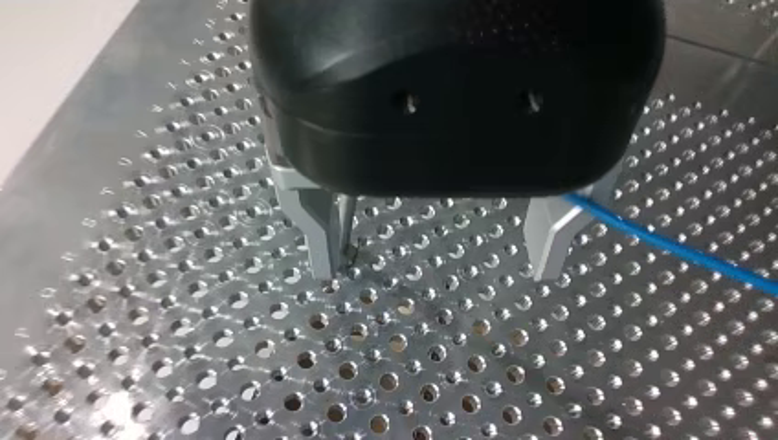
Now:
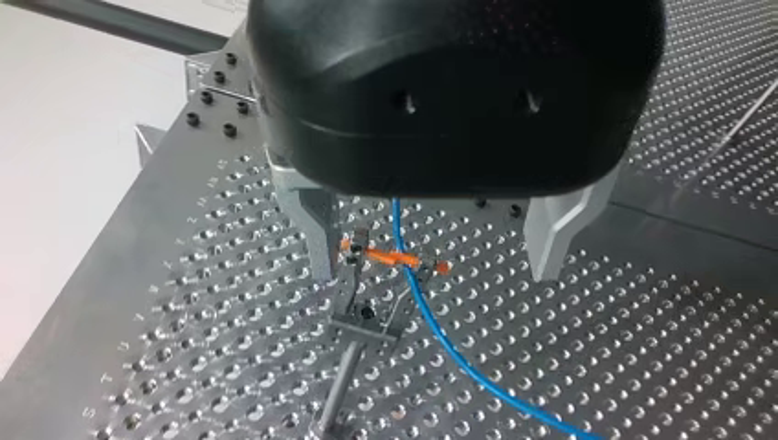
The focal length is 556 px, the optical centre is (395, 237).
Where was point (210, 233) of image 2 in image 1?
[219, 57]
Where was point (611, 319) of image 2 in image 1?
[673, 162]
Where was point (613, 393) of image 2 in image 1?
[670, 236]
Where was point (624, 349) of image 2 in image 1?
[686, 192]
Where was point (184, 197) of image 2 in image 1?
[192, 19]
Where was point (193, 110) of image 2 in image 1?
out of view
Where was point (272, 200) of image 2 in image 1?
hidden
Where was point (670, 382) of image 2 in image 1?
[738, 229]
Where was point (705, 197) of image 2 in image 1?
out of view
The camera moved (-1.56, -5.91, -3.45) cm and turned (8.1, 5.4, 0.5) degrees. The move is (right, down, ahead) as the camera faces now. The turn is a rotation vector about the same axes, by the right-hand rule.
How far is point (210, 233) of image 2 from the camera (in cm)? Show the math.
In image 1: (219, 57)
Lens distortion: small
With the camera's turn undone = (219, 57) rotated by (-8.1, -5.4, -0.5) degrees = (165, 138)
Disparity in y = 138 - 233 = -95 px
Pixels from centre = 138 - 237 = -99 px
Depth = (focal length * move down - pixels from centre * move ahead) / disparity = (556 * (-5.91) - (-99) * (-3.45)) / (-95) = (-3285.96 - 341.55) / (-95) = -3627.51 / (-95) = 38.2 cm
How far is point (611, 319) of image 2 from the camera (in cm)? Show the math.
In image 1: (673, 162)
Lens distortion: small
With the camera's turn undone = (673, 162) rotated by (-8.1, -5.4, -0.5) degrees = (608, 240)
Disparity in y = 240 - 319 = -79 px
Pixels from centre = 240 - 237 = 3 px
Depth = (focal length * move down - pixels from centre * move ahead) / disparity = (556 * (-5.91) - 3 * (-3.45)) / (-79) = (-3285.96 - (-10.35)) / (-79) = -3275.61 / (-79) = 41.5 cm
